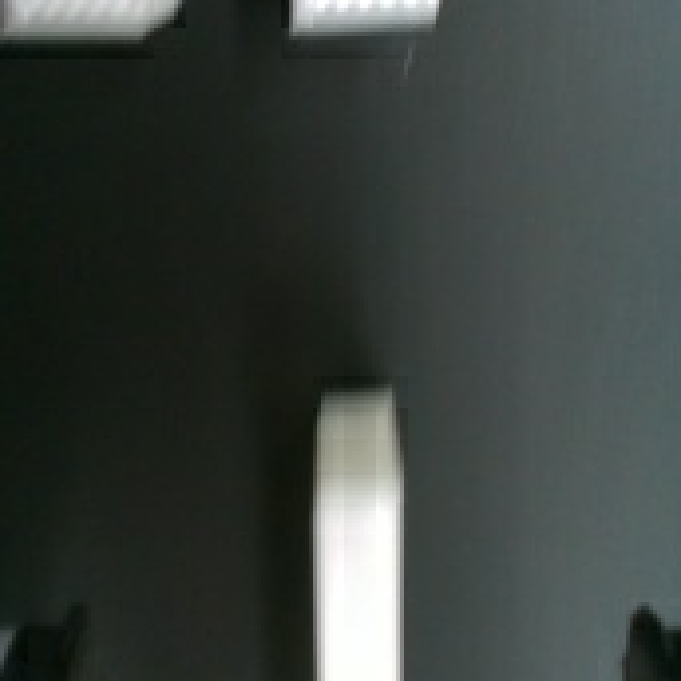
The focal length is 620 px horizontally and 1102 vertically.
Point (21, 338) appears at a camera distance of 174 mm.
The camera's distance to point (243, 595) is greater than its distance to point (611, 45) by 25 mm.
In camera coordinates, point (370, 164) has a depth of 168 mm.
